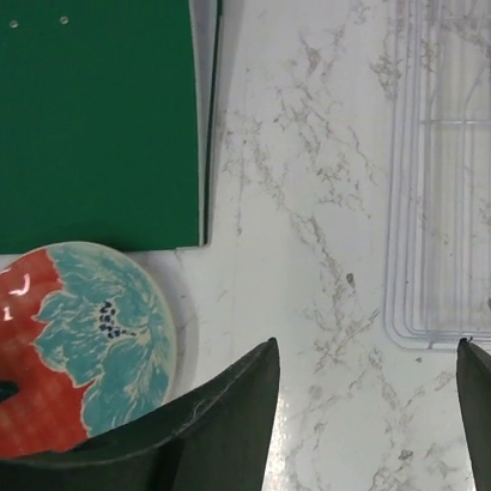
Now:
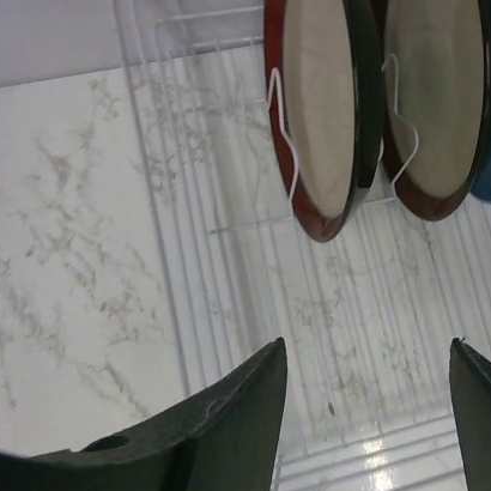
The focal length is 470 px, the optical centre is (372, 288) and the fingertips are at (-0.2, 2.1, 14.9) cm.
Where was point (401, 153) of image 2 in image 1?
out of view
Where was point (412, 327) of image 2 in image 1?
out of view
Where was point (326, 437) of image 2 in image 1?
[479, 327]
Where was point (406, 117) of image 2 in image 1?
out of view
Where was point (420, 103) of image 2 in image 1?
out of view
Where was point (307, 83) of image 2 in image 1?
out of view
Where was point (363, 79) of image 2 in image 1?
out of view
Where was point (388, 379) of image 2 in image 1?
out of view
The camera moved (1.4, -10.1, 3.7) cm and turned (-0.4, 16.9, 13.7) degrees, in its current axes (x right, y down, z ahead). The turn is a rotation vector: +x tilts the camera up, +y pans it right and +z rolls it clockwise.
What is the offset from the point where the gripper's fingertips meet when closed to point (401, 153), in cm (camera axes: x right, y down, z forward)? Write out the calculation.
Same point in image 1: out of view, so can't triangulate
Estimated depth ≈ 38.4 cm
Right of the camera = (x - centre x) × depth / focal length = (401 - 372) × 38.4 / 470 = 2.4 cm
Down from the camera = (y - centre y) × depth / focal length = (153 - 288) × 38.4 / 470 = -11.0 cm
From the fingertips = (right, down, depth) - fingertips = (2.4, -11.0, 38.4) - (-0.2, 2.1, 14.9) = (2.6, -13.1, 23.5) cm
Would the fingertips close on that exact spot? no
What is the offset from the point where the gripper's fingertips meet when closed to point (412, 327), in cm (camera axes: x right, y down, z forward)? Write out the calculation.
Same point in image 1: out of view, so can't triangulate
Estimated depth ≈ 41.4 cm
Right of the camera = (x - centre x) × depth / focal length = (412 - 372) × 41.4 / 470 = 3.5 cm
Down from the camera = (y - centre y) × depth / focal length = (327 - 288) × 41.4 / 470 = 3.4 cm
From the fingertips = (right, down, depth) - fingertips = (3.5, 3.4, 41.4) - (-0.2, 2.1, 14.9) = (3.7, 1.3, 26.5) cm
Would the fingertips close on that exact spot? no
